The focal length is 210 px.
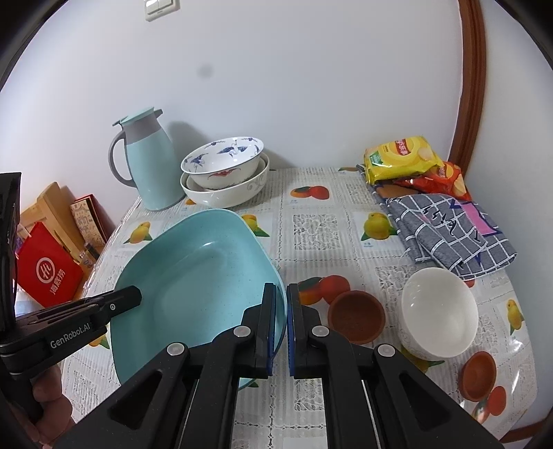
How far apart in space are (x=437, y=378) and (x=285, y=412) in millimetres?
194

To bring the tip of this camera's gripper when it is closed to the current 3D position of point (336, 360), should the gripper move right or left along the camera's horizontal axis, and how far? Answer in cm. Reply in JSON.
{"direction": "right", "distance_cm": 1.7}

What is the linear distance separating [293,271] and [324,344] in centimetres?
24.3

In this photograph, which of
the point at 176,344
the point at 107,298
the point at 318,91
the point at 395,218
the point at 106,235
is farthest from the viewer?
the point at 106,235

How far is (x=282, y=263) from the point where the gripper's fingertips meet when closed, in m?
0.193

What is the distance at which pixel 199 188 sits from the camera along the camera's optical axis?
0.413 m

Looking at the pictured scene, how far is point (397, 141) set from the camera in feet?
1.316

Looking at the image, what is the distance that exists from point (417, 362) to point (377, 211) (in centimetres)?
28.7

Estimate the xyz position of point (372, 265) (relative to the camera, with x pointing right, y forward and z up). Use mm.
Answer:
(141, 305, -46)

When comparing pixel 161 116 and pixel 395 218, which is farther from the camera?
pixel 161 116

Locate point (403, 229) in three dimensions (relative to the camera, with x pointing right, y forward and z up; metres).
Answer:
(0.208, 0.318, 0.011)

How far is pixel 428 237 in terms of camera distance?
26.5cm

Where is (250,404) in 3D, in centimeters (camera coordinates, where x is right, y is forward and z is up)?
(-3.4, 18.2, -19.1)

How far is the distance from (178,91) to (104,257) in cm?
42.6

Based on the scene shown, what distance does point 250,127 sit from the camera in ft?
1.535

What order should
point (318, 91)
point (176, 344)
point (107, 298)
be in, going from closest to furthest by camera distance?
point (176, 344), point (107, 298), point (318, 91)

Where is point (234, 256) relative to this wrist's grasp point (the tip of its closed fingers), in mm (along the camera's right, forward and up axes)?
(-36, 26, 21)

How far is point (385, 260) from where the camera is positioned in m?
0.309

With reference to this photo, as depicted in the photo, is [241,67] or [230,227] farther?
[241,67]

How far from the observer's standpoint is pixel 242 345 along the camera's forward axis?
0.068 metres

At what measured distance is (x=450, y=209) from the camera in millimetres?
315

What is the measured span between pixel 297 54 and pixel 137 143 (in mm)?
395

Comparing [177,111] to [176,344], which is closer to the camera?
[176,344]

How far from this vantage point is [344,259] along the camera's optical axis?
319 millimetres

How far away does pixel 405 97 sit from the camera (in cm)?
39.2

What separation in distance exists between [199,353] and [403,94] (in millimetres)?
620

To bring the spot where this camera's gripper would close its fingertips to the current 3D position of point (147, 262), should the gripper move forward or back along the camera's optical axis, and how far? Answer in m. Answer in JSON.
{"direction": "forward", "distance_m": 0.030}
